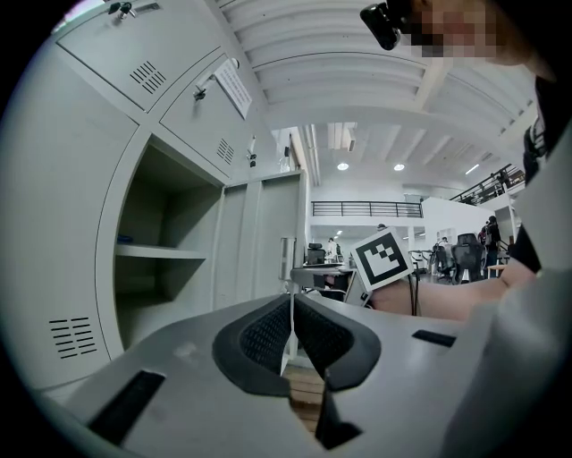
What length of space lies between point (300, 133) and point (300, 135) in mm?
66

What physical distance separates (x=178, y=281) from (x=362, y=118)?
197.4 centimetres

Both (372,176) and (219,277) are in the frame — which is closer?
(219,277)

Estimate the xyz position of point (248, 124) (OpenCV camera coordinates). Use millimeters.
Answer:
(-161, -429, 464)

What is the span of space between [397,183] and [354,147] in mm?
3116

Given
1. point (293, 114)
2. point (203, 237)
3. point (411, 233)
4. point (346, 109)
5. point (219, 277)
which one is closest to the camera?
point (219, 277)

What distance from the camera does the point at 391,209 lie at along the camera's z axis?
5606 mm

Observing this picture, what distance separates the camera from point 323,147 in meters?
4.913

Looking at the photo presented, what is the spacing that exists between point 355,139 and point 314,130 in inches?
58.83

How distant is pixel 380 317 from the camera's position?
61mm

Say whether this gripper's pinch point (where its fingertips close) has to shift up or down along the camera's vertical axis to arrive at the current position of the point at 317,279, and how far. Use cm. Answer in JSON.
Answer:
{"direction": "down", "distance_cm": 2.8}

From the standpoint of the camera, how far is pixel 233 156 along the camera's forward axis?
1.327ft

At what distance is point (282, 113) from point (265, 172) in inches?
47.02

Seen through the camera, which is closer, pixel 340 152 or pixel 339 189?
pixel 340 152

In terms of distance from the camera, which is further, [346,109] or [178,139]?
[346,109]

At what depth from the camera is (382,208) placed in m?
5.745

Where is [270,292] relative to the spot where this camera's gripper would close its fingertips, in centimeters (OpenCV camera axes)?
(-4.8, 9.2, 18.2)

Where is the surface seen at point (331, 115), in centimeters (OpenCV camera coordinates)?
(47.0, -123.6, 118.4)

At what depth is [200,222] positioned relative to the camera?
40.2 cm

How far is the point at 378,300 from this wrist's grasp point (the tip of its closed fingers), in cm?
13.6

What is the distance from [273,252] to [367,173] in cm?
727.8

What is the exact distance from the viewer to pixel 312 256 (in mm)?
3160

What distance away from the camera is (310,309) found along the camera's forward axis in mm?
83

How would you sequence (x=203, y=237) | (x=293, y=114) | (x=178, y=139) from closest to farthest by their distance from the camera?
1. (x=178, y=139)
2. (x=203, y=237)
3. (x=293, y=114)

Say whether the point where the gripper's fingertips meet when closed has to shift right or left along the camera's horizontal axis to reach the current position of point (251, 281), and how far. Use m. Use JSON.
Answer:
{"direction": "left", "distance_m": 0.096}

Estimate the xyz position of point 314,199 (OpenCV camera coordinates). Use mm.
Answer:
(1321, -1467, 6659)

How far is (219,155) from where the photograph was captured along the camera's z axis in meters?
0.341
